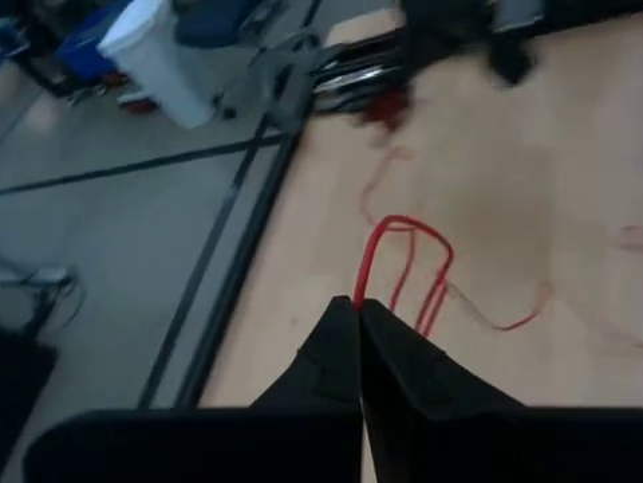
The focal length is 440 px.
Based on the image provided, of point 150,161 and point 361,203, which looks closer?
point 361,203

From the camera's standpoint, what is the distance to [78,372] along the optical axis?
1.816m

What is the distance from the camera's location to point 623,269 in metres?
0.358

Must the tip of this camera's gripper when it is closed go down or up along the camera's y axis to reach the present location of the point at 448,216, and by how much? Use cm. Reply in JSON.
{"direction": "up", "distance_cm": 4.7}

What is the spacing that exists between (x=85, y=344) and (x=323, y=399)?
7.105 ft

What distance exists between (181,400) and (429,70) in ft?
1.767

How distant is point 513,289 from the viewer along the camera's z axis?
391mm

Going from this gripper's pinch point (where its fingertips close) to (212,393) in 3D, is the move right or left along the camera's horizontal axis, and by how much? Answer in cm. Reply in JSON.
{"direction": "left", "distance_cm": 13.2}

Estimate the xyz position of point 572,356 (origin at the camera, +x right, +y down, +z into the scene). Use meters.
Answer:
(0.200, 0.091, 0.341)

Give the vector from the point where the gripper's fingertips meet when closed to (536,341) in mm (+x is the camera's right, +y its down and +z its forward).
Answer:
(169, 63, 249)

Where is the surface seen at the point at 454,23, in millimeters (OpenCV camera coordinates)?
(107, -175, 348)

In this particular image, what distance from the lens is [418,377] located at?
0.067 m

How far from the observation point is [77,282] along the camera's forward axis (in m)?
2.204

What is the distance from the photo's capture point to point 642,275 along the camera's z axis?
34.9 cm

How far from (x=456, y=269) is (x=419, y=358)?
1.229 ft

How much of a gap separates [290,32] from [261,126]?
0.724 metres

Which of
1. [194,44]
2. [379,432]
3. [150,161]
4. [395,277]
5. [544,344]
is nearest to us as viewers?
[379,432]

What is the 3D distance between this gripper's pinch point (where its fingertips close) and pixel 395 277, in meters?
0.353

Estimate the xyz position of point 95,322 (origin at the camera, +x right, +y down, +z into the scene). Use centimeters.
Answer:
(-101.9, 36.6, 194.5)

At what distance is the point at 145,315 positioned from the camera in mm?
1820

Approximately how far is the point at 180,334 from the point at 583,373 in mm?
1545

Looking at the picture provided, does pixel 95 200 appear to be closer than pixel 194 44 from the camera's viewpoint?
No

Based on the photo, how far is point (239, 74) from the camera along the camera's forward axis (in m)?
2.585

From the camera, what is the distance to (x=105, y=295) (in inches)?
79.94

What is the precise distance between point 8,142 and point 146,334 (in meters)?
3.439

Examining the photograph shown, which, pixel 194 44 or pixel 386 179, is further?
pixel 194 44

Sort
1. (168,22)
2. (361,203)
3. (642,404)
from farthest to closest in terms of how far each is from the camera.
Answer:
1. (168,22)
2. (361,203)
3. (642,404)
